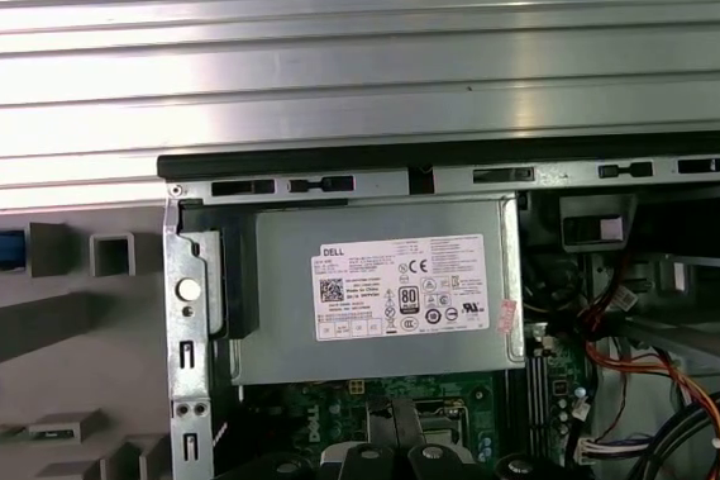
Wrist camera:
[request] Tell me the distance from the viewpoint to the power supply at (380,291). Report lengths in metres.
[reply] 0.222 metres
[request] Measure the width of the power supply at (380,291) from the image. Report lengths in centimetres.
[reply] 7.5 centimetres
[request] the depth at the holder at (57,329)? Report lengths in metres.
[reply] 0.331 metres
